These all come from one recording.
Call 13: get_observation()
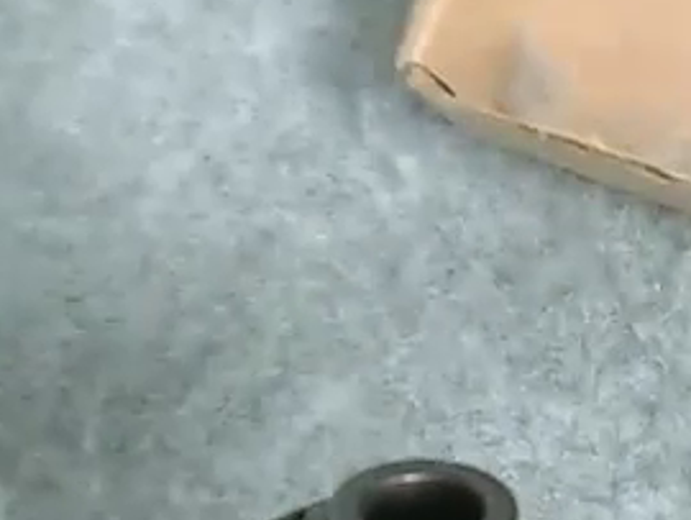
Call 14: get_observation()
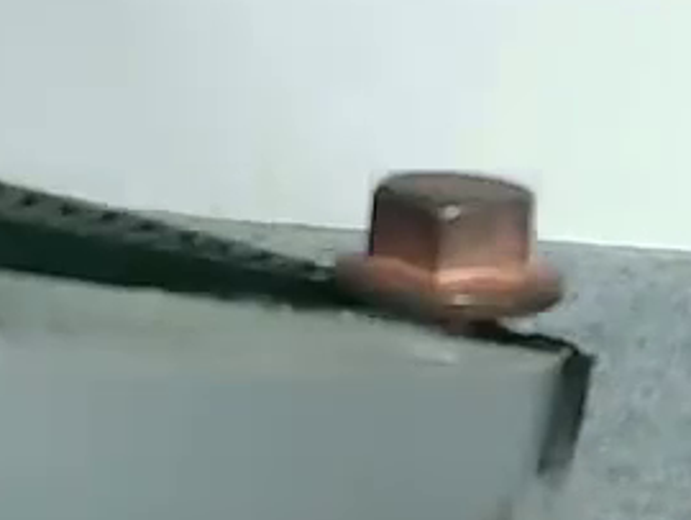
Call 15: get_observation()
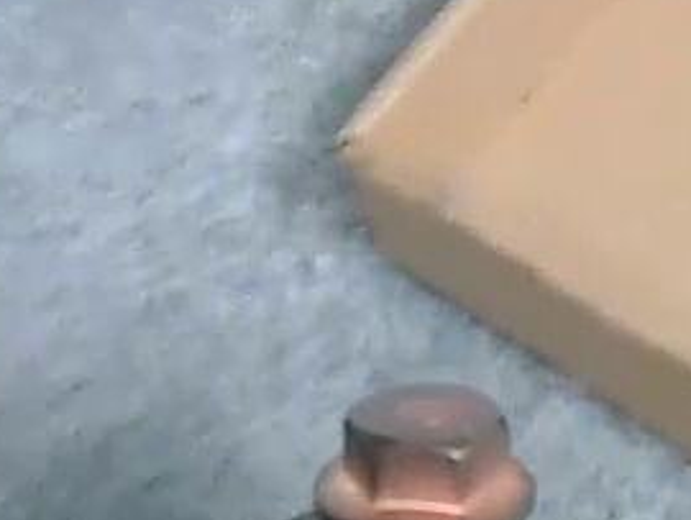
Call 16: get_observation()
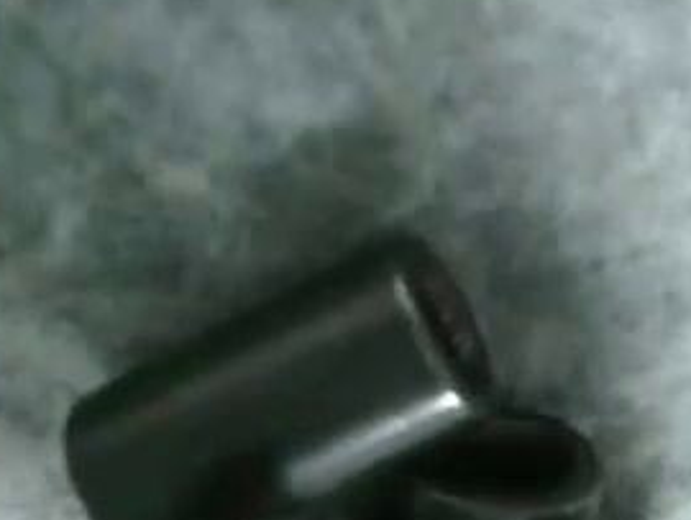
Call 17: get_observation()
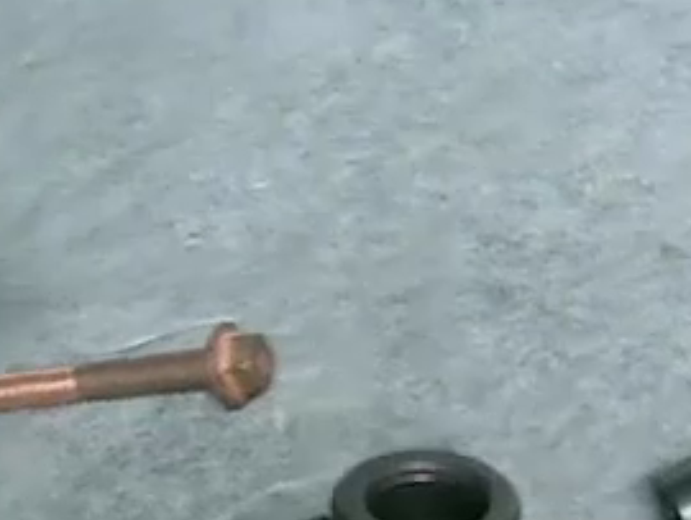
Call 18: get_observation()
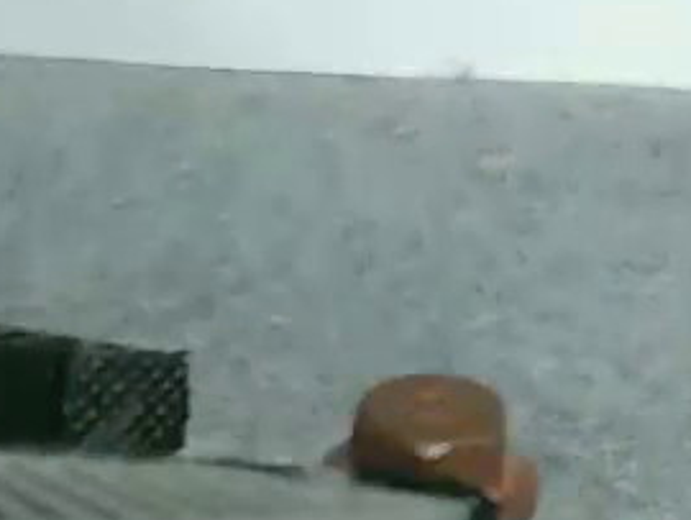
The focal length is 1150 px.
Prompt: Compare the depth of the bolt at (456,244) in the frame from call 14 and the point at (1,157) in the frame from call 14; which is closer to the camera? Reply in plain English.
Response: Should be the bolt at (456,244) in the frame from call 14.

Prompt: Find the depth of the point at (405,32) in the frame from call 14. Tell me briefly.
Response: Around 49.6 cm.

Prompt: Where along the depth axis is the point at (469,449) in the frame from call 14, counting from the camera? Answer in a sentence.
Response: That's 8.9 cm.

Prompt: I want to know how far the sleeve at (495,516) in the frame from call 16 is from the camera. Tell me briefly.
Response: Close to 9.4 cm.

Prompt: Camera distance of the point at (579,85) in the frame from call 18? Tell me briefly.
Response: Approximately 46.8 cm.

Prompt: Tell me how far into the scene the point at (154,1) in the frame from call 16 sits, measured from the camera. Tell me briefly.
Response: Somewhere near 9.7 cm.

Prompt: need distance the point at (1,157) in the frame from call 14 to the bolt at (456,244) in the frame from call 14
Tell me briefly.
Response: 57.1 cm

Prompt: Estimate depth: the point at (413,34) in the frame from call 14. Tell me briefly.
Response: Approximately 49.5 cm.

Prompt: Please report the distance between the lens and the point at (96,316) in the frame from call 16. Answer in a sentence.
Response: I'd estimate 10.9 cm.

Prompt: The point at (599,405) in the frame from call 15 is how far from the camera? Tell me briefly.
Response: 25.8 cm or so.

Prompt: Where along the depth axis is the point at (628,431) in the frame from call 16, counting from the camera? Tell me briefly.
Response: 10.8 cm from the camera.

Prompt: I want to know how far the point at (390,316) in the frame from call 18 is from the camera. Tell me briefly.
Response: 35.7 cm or so.

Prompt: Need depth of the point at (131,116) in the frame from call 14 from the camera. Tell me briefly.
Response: Somewhere near 58.8 cm.

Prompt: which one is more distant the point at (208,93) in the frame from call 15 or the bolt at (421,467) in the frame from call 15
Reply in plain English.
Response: The point at (208,93) in the frame from call 15, I'd say.

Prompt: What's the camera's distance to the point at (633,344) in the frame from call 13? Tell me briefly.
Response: Close to 24.1 cm.

